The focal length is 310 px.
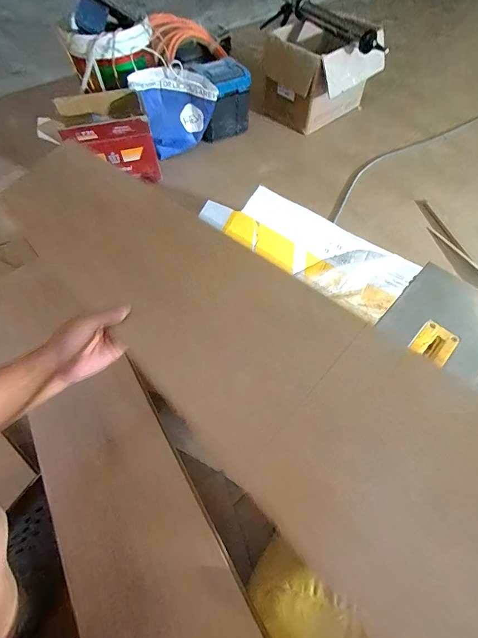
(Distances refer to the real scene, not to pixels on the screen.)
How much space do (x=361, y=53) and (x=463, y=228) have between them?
638mm

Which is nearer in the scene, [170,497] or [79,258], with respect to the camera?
[170,497]

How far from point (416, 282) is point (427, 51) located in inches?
58.92

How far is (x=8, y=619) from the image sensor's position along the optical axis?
10.44 inches

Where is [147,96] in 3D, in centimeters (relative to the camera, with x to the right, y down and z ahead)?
(-28.7, -69.6, 95.2)

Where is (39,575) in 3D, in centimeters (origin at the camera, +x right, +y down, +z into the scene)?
(-30.6, 39.3, 48.8)

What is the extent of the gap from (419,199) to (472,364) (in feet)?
2.44

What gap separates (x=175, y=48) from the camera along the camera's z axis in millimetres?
1102

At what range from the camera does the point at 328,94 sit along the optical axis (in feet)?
3.40

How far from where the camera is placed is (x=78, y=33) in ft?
2.81

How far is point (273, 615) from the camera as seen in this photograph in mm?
374

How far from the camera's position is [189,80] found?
94.6cm

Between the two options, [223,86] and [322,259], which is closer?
[322,259]

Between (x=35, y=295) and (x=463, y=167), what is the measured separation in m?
1.38

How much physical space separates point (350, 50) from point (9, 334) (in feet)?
4.26

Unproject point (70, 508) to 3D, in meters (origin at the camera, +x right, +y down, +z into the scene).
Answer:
(-0.259, 0.290, 0.485)

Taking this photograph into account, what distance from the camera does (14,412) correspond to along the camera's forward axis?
1.284ft

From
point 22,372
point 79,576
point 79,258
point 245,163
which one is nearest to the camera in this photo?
point 22,372

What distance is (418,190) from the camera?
994 mm

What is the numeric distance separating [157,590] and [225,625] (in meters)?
0.10

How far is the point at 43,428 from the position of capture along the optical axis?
494 mm

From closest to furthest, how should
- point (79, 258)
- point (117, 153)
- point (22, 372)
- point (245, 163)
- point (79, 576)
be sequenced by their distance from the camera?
point (22, 372)
point (79, 576)
point (79, 258)
point (117, 153)
point (245, 163)
